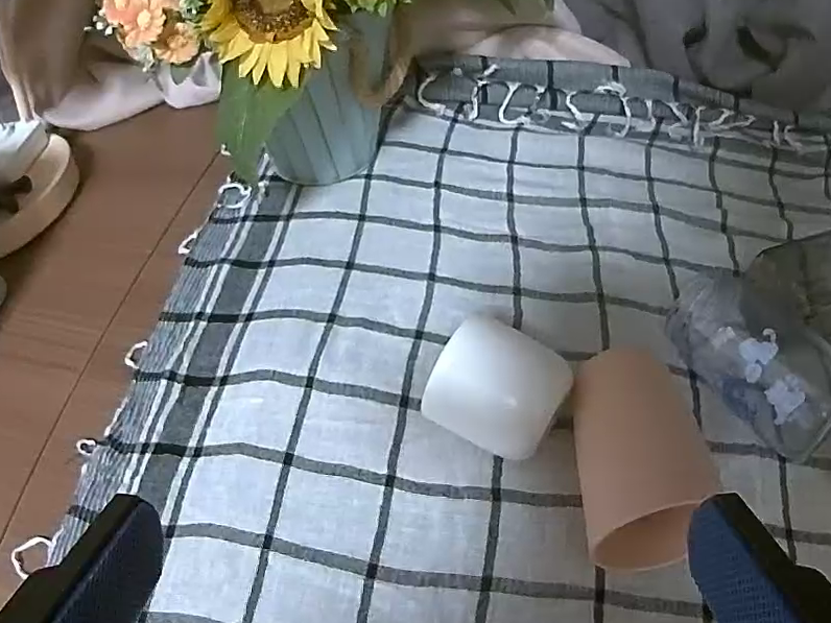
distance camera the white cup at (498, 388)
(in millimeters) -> 320 millimeters.
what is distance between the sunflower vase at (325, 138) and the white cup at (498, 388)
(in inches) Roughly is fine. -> 11 inches.
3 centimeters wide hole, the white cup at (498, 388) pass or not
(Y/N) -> N.
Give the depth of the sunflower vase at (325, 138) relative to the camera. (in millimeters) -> 488 millimeters.
